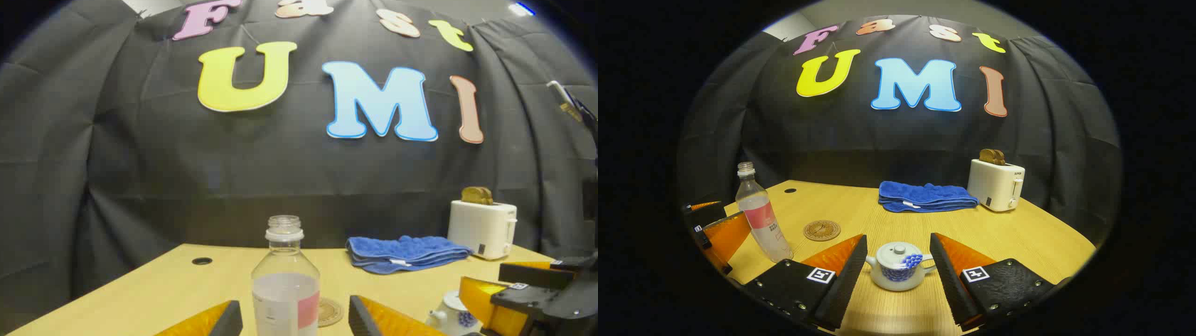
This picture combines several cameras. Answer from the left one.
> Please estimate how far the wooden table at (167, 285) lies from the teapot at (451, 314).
Close to 0.540 meters.
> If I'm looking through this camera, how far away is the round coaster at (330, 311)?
Close to 0.300 meters.
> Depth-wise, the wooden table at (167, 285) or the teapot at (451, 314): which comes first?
Should be the teapot.
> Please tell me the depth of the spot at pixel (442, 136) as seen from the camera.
0.708 meters or so.
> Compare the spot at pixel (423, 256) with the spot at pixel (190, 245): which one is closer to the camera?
The spot at pixel (423, 256), by the look of it.
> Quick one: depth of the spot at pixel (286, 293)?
0.162 meters or so.
